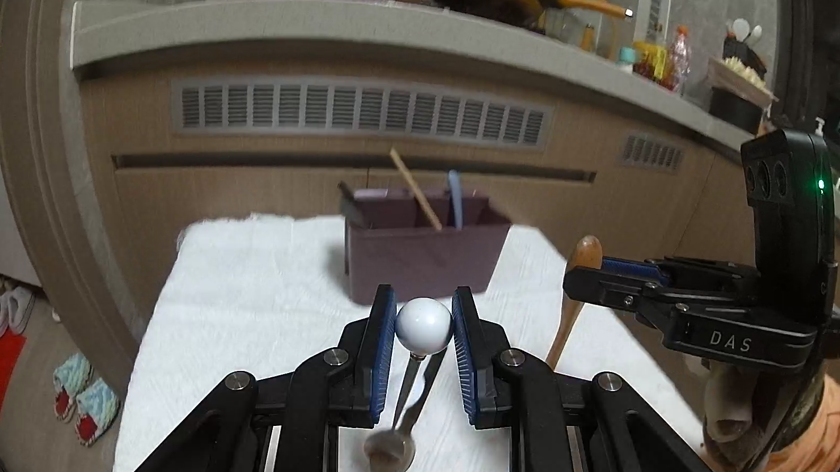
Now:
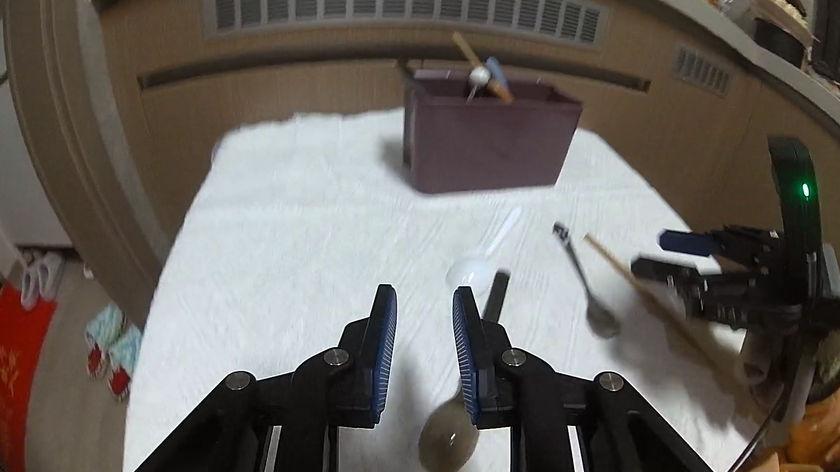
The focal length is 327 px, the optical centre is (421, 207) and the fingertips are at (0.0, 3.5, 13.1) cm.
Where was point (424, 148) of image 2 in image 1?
[359, 268]
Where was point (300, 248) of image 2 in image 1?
[252, 351]
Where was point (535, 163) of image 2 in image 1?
[465, 273]
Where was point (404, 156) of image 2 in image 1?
[345, 266]
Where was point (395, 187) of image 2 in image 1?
[336, 297]
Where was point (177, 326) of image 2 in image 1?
[152, 408]
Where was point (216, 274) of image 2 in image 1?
[183, 367]
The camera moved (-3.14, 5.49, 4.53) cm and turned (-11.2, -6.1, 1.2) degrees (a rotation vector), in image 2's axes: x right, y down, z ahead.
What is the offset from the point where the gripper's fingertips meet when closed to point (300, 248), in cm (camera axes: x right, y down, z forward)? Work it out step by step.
In image 1: (252, 351)
Lens distortion: too large to triangulate
Depth: about 26.3 cm
Right of the camera: about -10.3 cm
Down from the camera: about 3.5 cm
Offset = (right, down, depth) - fingertips = (-10.3, 3.5, 26.3) - (0.0, 3.5, 13.1) = (-10.3, 0.0, 13.2) cm
Between the fingers? no
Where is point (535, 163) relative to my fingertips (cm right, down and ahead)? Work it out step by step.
In image 1: (465, 273)
Lens distortion: too large to triangulate
Depth: about 34.0 cm
Right of the camera: about 12.4 cm
Down from the camera: about -4.9 cm
Offset = (right, down, depth) - fingertips = (12.4, -4.9, 34.0) - (0.0, 3.5, 13.1) = (12.4, -8.4, 20.9) cm
Between the fingers? no
